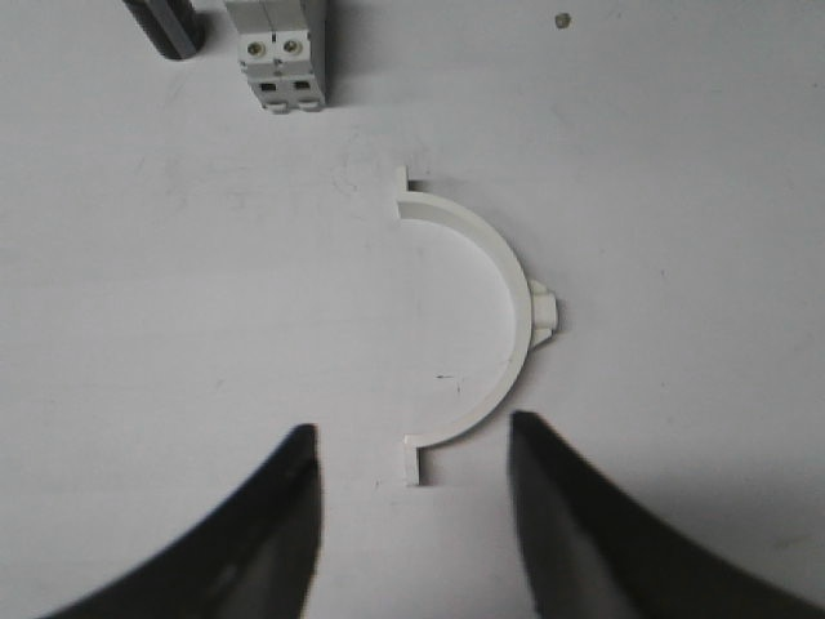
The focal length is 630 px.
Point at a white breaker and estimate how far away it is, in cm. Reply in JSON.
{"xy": [281, 31], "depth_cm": 31.1}
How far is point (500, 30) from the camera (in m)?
0.35
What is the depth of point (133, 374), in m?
0.31
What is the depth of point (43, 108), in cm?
36.0
